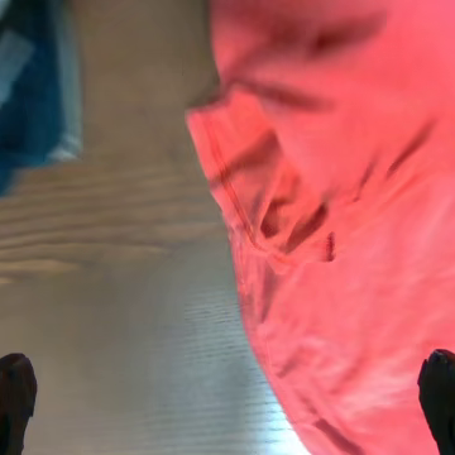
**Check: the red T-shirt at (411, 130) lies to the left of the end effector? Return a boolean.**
false

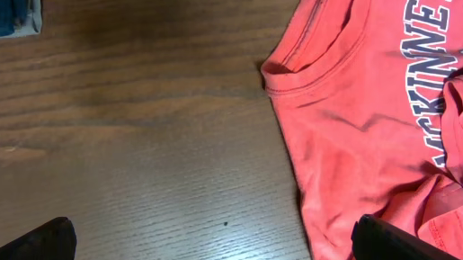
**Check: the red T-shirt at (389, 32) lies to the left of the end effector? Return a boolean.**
false

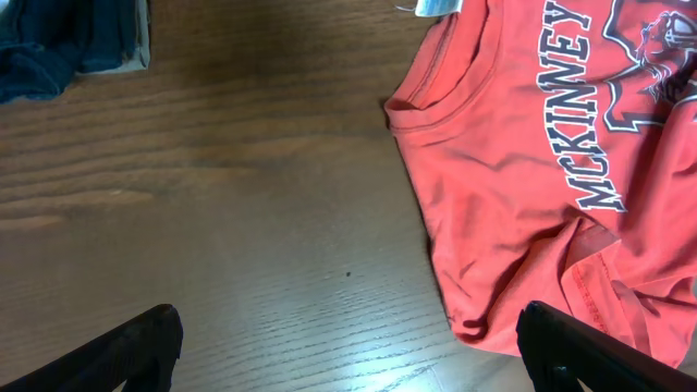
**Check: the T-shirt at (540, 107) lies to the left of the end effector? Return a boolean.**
false

